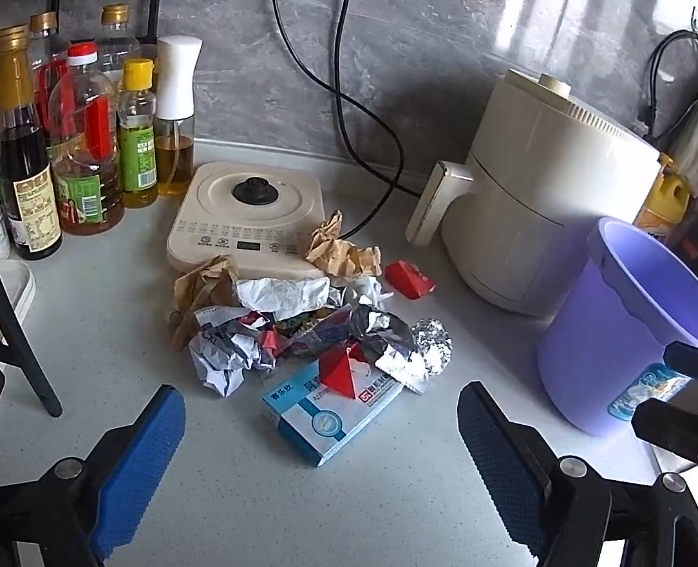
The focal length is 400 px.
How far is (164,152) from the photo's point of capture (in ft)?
1.441

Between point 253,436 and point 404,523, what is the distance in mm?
129

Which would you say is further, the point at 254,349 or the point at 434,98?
the point at 434,98

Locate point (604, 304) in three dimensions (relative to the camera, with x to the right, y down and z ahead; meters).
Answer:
(0.221, 0.017, 0.291)

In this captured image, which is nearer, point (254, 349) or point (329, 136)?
point (254, 349)

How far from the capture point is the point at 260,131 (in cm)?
51.7

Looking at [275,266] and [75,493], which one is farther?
[275,266]

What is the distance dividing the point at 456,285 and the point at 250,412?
294 mm

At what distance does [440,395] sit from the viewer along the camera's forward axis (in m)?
0.343

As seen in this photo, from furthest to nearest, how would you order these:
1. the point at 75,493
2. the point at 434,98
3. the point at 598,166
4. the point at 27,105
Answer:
the point at 434,98
the point at 598,166
the point at 27,105
the point at 75,493

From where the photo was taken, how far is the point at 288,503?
0.239 meters

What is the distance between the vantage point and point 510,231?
399 millimetres

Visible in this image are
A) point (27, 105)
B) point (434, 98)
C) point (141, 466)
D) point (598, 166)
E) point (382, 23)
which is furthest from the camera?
point (434, 98)

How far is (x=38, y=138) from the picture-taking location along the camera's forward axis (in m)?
0.278

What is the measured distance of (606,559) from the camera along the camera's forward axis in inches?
9.16

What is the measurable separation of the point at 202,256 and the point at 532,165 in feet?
1.115

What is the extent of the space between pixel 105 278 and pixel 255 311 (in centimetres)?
18.5

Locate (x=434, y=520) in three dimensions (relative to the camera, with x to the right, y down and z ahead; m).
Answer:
(0.066, 0.174, 0.251)

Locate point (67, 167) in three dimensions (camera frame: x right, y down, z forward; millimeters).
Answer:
(-290, -123, 325)

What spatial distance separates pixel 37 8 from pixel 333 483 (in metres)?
0.641

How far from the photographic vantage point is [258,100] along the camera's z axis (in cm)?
48.6

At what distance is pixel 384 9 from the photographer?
0.417 meters

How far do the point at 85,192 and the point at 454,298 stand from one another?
1.418 ft
